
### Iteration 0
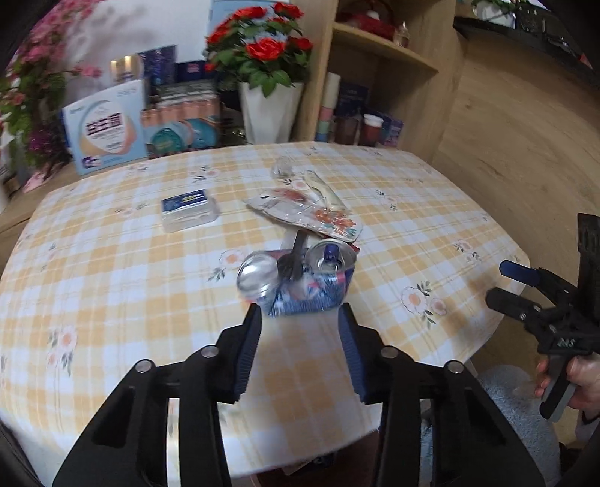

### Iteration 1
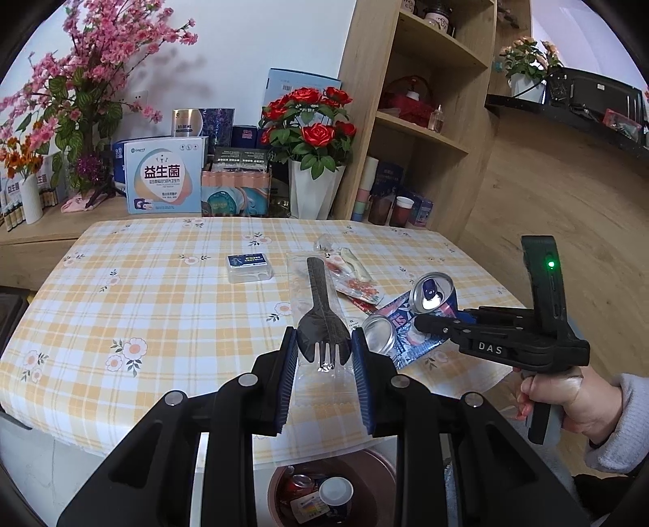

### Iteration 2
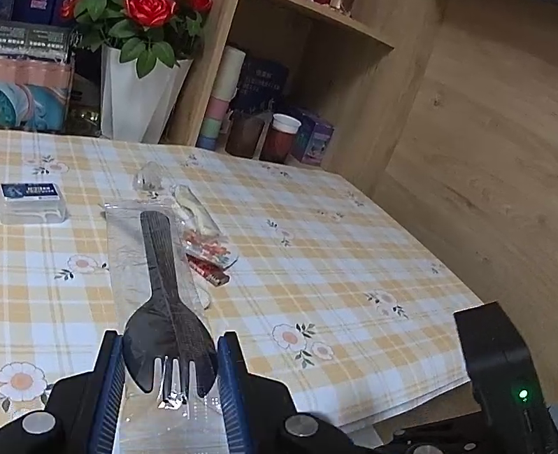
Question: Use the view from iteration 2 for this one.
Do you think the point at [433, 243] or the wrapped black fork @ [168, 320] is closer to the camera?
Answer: wrapped black fork @ [168, 320]

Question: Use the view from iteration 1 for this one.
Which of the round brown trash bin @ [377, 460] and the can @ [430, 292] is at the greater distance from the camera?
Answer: round brown trash bin

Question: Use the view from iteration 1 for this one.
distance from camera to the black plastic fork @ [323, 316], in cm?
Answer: 13.3

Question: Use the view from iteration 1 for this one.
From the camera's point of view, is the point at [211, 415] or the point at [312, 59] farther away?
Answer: point at [312, 59]

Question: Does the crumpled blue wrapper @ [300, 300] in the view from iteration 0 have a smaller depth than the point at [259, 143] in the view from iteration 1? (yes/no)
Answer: yes

